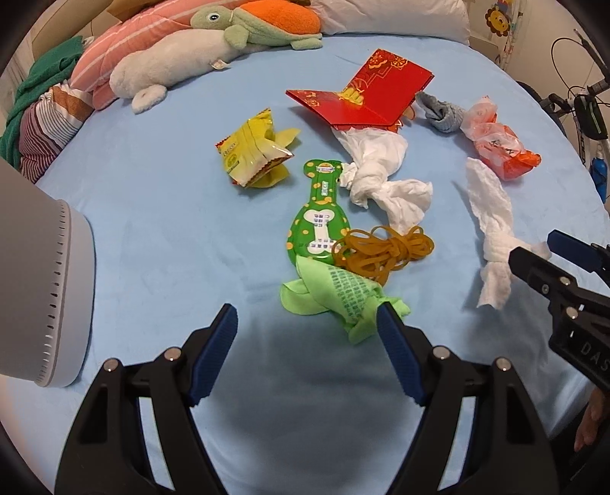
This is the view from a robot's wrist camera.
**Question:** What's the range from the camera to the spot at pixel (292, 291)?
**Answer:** 5.8 inches

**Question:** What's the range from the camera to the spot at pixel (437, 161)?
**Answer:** 7.6 inches

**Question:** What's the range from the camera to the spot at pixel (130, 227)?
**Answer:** 7.5 inches

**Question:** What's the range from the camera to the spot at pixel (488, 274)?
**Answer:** 5.2 inches

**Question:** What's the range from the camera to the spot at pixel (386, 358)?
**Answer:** 5.3 inches

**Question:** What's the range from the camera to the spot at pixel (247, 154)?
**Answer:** 6.5 inches

